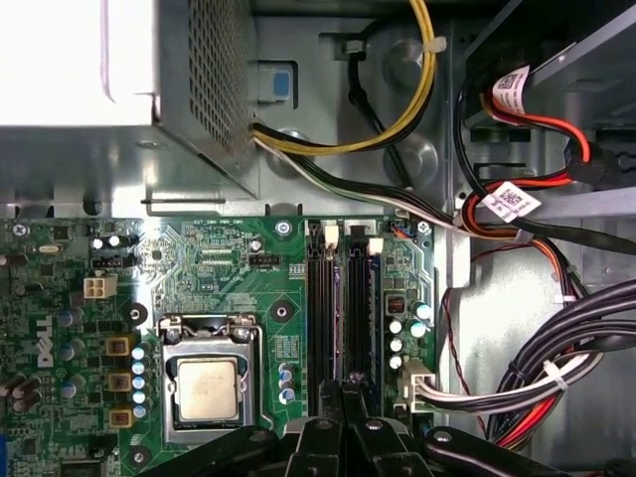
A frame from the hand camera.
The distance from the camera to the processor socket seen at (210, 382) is 0.20 metres.
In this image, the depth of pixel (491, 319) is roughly 0.23 metres.
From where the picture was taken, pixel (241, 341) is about 0.20 metres away.
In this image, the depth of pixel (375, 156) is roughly 0.22 metres.
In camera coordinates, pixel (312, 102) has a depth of 0.21 metres.
